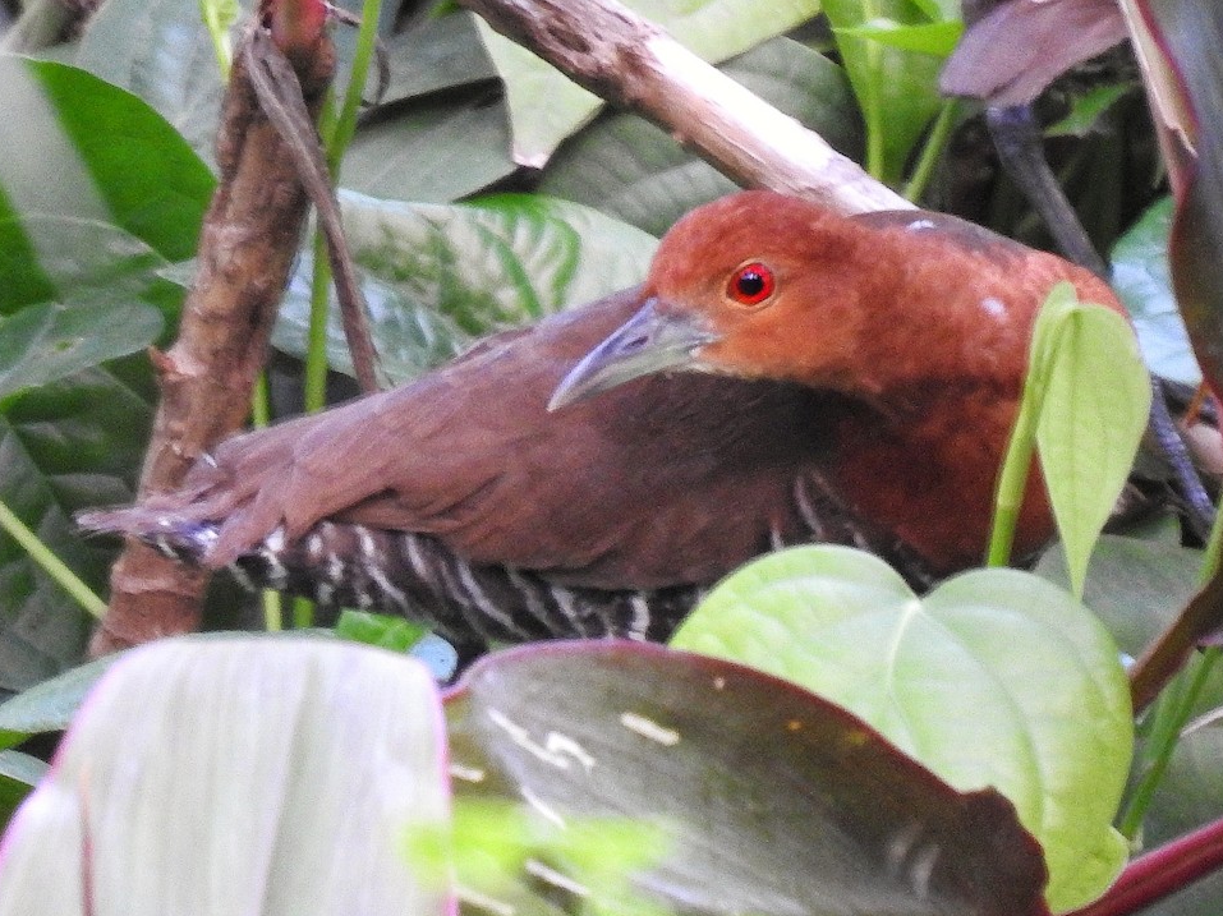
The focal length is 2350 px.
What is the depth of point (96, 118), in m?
0.538
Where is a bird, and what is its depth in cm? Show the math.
Pixel: (656, 436)
Endpoints: (88, 528), (1116, 305)
Size in pixels = sqrt((1116 - 88)^2 + (528 - 305)^2) = 1052 px
Real size ≈ 23.7 cm
Depth = focal length * real size / size in pixels = 2350 * 23.7 / 1052 = 52.9 cm
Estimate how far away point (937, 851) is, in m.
0.330
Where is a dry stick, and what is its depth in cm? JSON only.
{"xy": [225, 293], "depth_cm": 50.2}
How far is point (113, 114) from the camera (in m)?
0.538
